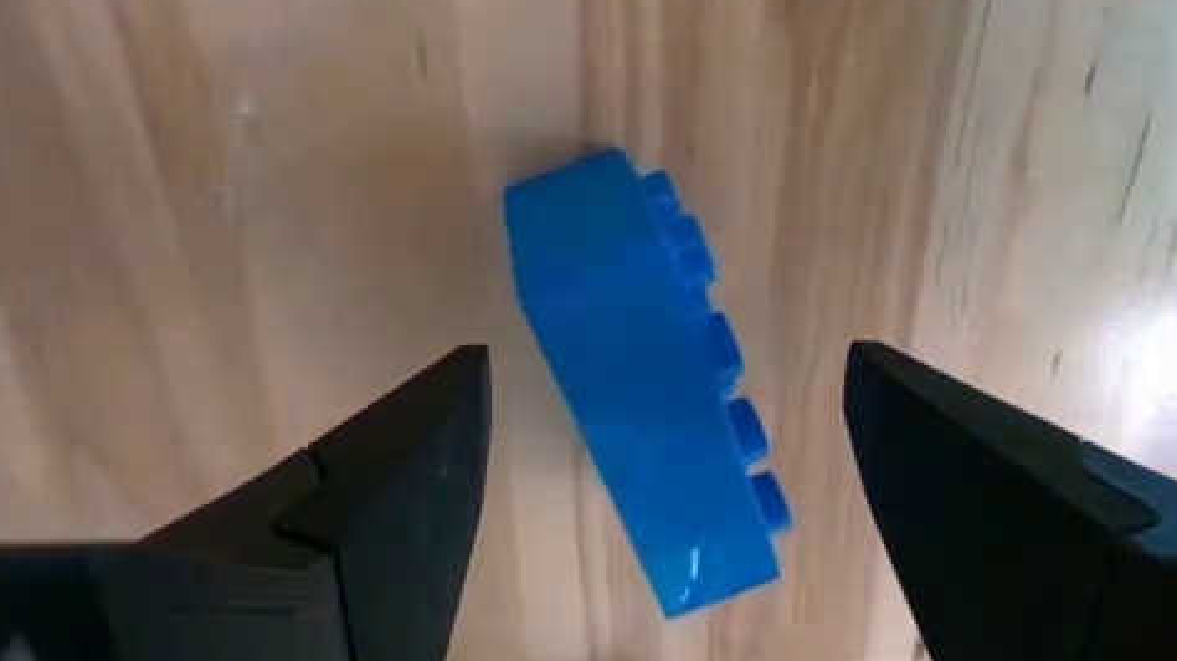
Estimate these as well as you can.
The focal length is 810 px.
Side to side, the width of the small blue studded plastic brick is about 2.4 centimeters.
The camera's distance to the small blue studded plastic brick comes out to 10.3 centimeters.
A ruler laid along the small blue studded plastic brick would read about 6.7 centimeters.
